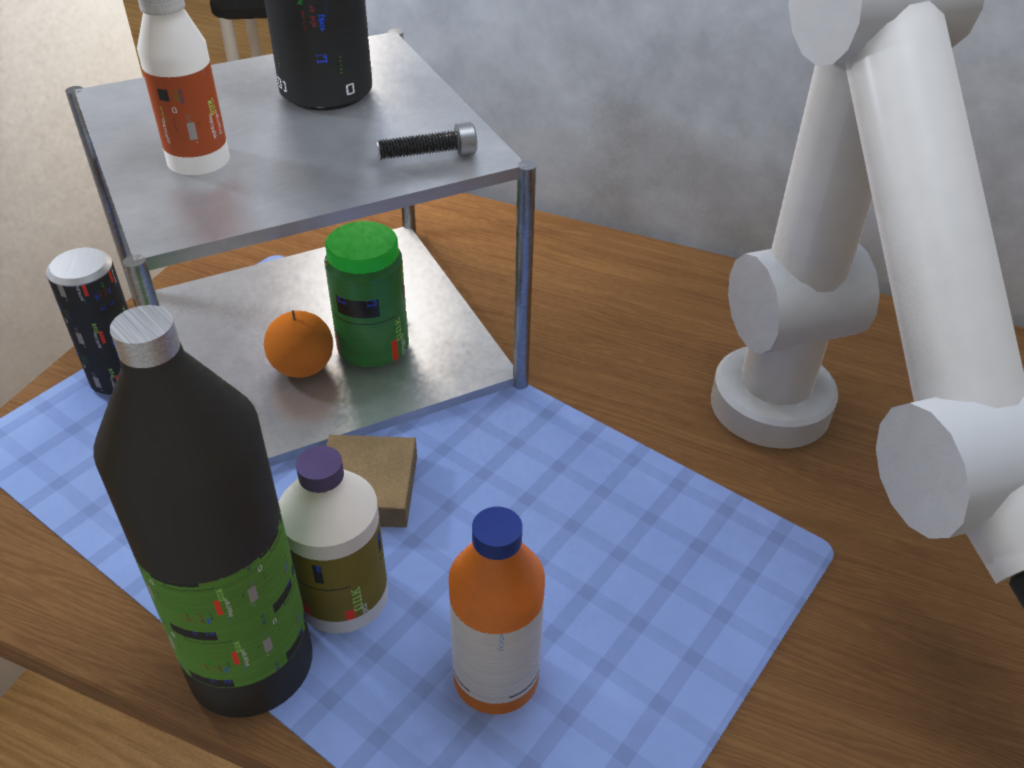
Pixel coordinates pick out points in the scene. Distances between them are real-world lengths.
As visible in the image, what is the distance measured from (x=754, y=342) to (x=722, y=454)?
0.109 meters

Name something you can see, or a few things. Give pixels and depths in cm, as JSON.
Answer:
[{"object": "can", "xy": [90, 310], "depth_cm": 80.6}]

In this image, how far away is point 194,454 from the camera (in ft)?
1.605

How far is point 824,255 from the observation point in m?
0.726

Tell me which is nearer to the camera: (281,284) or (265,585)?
(265,585)

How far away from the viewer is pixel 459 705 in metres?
0.657

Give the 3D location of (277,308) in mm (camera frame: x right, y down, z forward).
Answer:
(-237, -76, 958)

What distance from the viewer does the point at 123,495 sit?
0.496m

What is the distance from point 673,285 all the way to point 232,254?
0.485m

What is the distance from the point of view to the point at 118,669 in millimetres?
675

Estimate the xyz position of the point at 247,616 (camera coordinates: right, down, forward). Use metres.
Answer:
(-0.161, 0.142, 0.577)

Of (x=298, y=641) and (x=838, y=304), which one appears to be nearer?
(x=298, y=641)

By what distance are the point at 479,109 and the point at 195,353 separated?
42.3 centimetres

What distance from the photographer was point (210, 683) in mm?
619

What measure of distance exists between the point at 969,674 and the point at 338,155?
0.610m

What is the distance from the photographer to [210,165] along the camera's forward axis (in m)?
0.720

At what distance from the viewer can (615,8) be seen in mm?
939

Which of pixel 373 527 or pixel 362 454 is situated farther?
pixel 362 454
